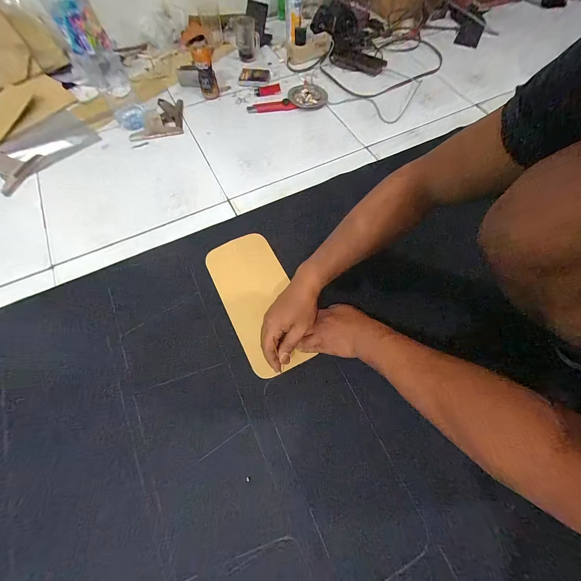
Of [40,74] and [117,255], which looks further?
[40,74]

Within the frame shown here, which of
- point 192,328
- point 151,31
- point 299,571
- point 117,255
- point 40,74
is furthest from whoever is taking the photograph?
point 151,31

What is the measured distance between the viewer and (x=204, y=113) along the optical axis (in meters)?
0.757

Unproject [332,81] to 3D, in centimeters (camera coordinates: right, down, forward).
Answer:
(12.9, -65.1, 78.4)

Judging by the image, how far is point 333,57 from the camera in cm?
81.2

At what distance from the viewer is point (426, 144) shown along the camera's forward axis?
0.667 m

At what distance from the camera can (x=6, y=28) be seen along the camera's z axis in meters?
0.707

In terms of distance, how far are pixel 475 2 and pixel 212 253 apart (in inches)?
57.81

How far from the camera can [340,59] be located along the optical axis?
82.3 centimetres

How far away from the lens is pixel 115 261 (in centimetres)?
55.1

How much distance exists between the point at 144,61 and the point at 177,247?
2.988ft

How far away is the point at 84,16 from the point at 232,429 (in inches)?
34.34

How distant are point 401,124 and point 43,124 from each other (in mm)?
1034

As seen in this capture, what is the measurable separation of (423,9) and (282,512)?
1.506m

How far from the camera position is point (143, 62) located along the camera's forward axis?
0.945 meters

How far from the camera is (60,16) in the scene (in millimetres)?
506

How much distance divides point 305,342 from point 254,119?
2.165ft

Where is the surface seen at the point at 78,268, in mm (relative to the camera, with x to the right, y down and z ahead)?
(-449, -46, 534)

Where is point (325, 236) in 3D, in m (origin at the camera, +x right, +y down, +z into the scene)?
(0.082, -0.127, 0.596)

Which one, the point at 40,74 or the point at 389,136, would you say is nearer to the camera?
the point at 389,136

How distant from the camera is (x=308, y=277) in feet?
1.294

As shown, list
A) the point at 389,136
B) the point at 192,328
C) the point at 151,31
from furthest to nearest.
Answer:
the point at 151,31, the point at 389,136, the point at 192,328

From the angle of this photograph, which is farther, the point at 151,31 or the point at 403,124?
the point at 151,31
